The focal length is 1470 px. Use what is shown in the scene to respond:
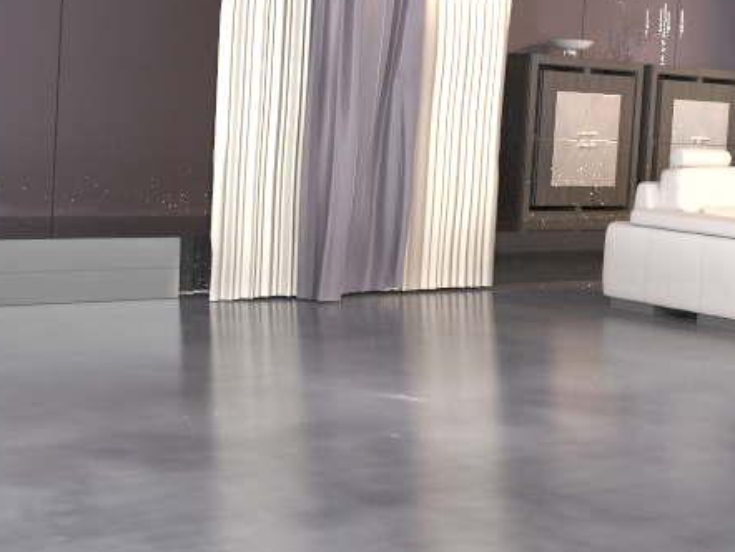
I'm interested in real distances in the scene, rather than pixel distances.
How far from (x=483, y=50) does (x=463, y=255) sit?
1131mm

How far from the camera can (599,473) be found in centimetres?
422

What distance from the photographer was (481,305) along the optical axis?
7605mm

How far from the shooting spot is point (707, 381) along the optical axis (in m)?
5.79

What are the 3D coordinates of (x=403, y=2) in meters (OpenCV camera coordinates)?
(0.19, -1.42, 7.56)

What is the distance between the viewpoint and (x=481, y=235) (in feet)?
26.9

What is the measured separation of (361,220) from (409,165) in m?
0.38

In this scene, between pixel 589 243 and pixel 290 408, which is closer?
pixel 290 408

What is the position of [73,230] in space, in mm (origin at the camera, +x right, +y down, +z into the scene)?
(-1437, -224, 7170)

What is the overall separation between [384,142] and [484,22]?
3.26 ft

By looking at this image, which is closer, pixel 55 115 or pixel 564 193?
pixel 55 115

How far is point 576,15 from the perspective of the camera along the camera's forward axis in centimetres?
1012

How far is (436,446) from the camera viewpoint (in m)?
4.42

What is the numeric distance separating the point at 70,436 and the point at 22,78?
378cm

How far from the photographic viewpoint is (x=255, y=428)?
4503mm

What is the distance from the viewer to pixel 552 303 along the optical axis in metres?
7.84

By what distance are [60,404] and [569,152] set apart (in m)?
5.64

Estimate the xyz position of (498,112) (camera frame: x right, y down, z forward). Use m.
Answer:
(0.73, -0.91, 8.18)

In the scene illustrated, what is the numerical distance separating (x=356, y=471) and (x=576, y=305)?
13.0 ft

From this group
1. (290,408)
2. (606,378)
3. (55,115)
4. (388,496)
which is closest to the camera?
(388,496)

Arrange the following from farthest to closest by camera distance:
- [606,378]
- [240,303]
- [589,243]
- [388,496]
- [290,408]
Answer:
1. [589,243]
2. [240,303]
3. [606,378]
4. [290,408]
5. [388,496]

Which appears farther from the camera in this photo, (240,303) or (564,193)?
(564,193)

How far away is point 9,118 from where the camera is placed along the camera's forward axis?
758 cm
